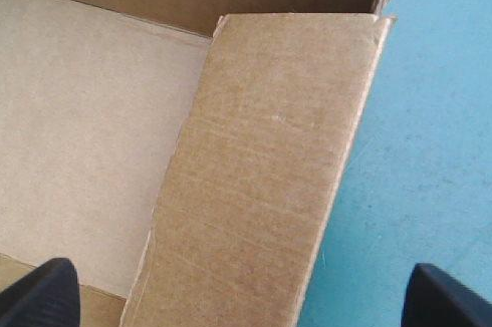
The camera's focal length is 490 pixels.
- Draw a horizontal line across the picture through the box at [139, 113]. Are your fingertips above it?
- No.
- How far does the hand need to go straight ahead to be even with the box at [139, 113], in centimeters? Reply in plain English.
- The box is 21.0cm ahead.
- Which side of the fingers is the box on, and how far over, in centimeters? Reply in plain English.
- Close to 6.6cm left.
